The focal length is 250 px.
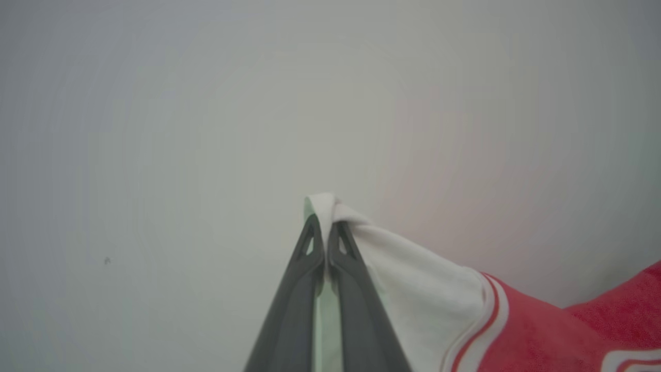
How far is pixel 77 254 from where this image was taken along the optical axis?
21.9cm

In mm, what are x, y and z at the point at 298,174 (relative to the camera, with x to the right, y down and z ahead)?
(-32, -4, 255)

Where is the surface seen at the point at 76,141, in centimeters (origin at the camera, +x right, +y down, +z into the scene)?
(-23.5, -3.5, 22.4)

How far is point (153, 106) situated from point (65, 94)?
0.085m

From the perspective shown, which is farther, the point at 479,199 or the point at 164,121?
the point at 479,199

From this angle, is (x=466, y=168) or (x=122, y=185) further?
(x=466, y=168)

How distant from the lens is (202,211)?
0.240m

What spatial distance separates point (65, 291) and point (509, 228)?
18.03 inches

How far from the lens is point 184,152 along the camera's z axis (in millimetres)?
237

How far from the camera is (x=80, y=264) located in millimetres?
219

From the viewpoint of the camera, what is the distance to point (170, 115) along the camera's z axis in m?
0.233

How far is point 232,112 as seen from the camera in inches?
9.58

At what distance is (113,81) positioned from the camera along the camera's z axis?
0.741 feet

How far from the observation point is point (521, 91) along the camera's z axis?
0.268 m

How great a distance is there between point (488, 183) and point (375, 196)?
133 millimetres

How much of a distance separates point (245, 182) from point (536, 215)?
0.326 metres

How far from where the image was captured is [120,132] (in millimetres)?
227

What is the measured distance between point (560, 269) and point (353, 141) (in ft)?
0.955

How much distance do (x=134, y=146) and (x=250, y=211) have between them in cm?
12.2

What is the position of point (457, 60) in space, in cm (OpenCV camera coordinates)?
(13.5, -12.5, 26.4)

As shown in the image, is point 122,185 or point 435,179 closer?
point 122,185
